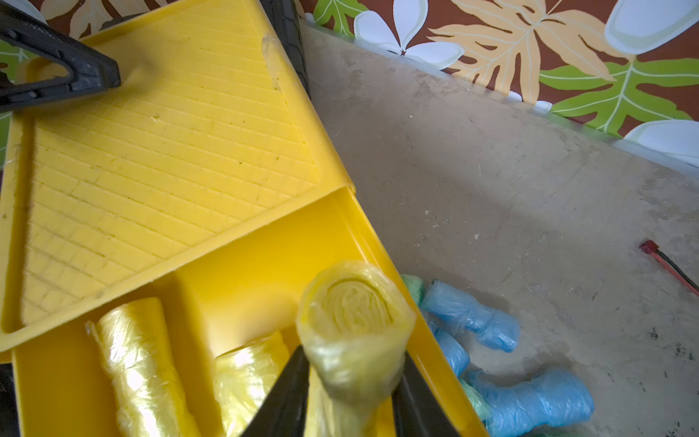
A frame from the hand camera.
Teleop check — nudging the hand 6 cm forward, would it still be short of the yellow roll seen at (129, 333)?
No
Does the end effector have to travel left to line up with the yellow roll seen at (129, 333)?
Yes
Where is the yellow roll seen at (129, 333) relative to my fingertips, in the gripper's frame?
13.1 cm to the left; 3.5 cm down; 3.8 cm forward
